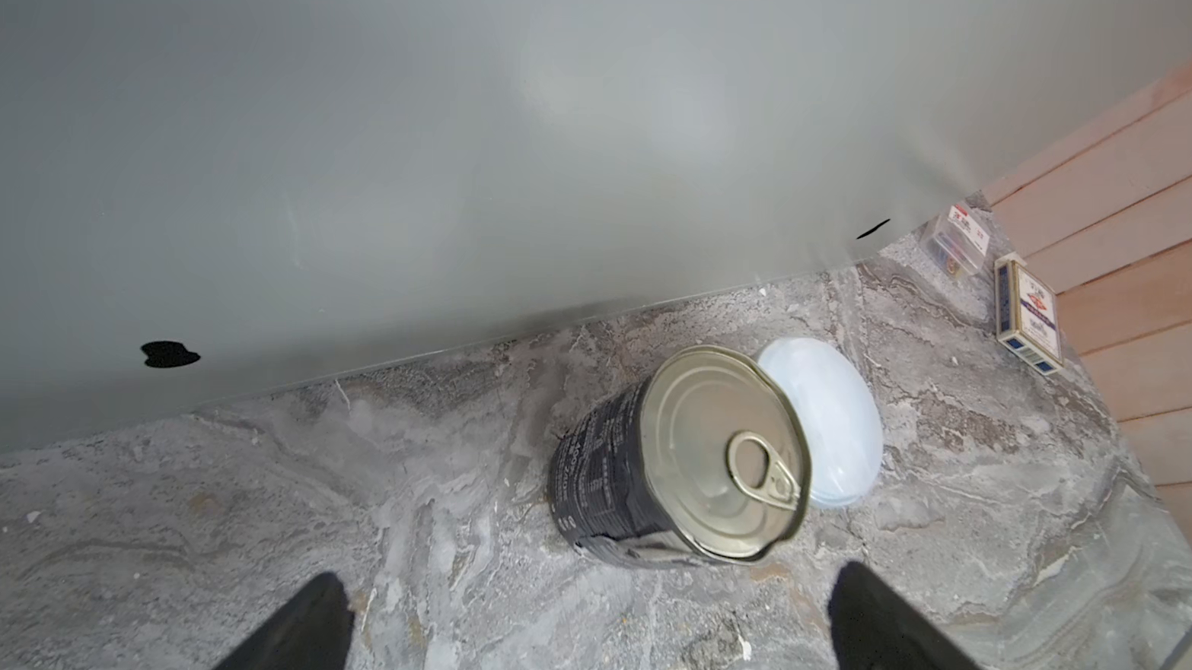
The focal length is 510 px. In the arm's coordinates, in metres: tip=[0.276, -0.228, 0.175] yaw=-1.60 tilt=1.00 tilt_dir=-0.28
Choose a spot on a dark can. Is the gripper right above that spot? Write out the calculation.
Dark can: pixel (663, 465)
Going straight down, the gripper lands at: (450, 598)
Offset right in the picture ≈ 0.052 m
Offset up in the picture ≈ 0.038 m
Picture right, in the arm's axes = (cos(yaw), sin(yaw)) = (cos(-1.60), sin(-1.60)) = (-0.029, -1.000)
Picture up, in the arm's axes = (-sin(yaw), cos(yaw)) = (1.000, -0.029)
Move = offset right × picture right + offset up × picture up = 0.052 × (-0.029, -1.000) + 0.038 × (1.000, -0.029) = (0.036, -0.053) m
New position = tip + move = (0.276, -0.228) + (0.036, -0.053) = (0.312, -0.281) m
Length of the move = √(0.036² + (-0.053)²) = 0.064 m
Lined up (within 0.02 m)? 0.064 ≥ 0.02, so no
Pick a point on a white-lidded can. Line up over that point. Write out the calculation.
White-lidded can: pixel (833, 420)
Going straight down, the gripper lands at: (450, 598)
Offset right in the picture ≈ 0.154 m
Offset up in the picture ≈ 0.067 m
Picture right, in the arm's axes = (cos(yaw), sin(yaw)) = (cos(-1.60), sin(-1.60)) = (-0.029, -1.000)
Picture up, in the arm's axes = (-sin(yaw), cos(yaw)) = (1.000, -0.029)
Move = offset right × picture right + offset up × picture up = 0.154 × (-0.029, -1.000) + 0.067 × (1.000, -0.029) = (0.063, -0.156) m
New position = tip + move = (0.276, -0.228) + (0.063, -0.156) = (0.339, -0.384) m
Length of the move = √(0.063² + (-0.156)²) = 0.168 m
Lined up already (within 0.02 m)? 0.168 ≥ 0.02, so no
